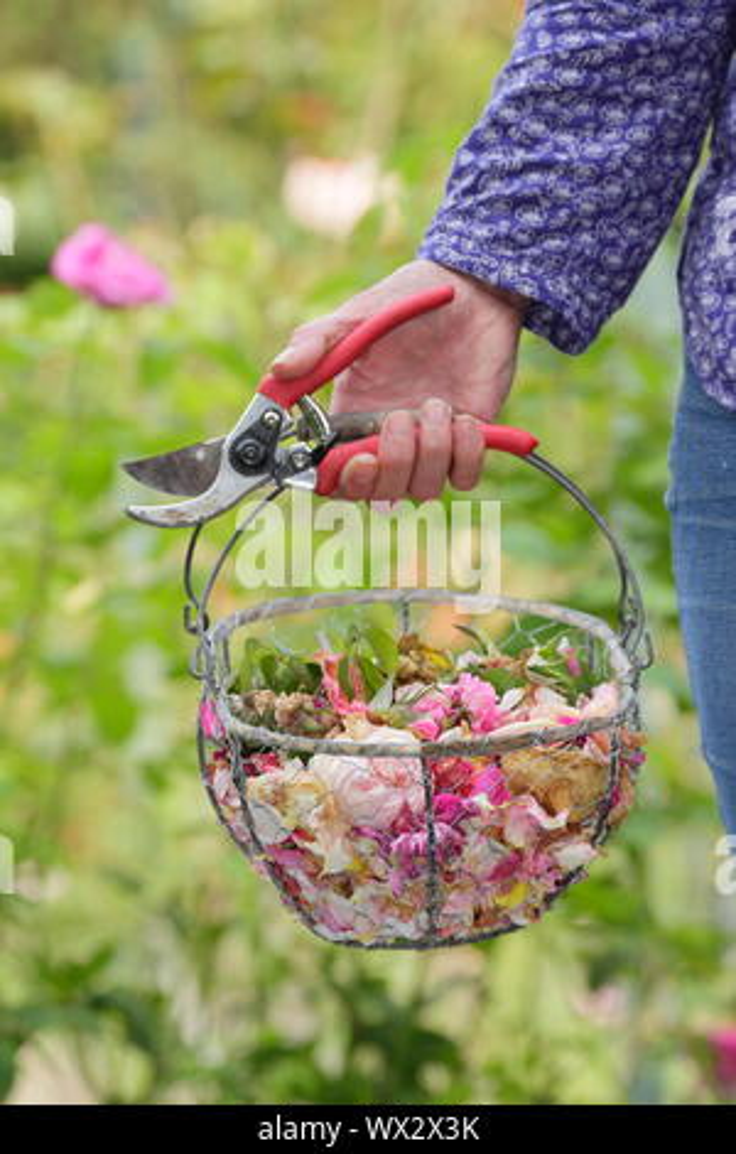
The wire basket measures 0.21 m across.
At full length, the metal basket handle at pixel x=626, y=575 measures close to 0.24 m.
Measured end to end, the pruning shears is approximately 0.20 m.
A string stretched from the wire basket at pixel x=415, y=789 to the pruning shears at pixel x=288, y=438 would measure 0.22 m.
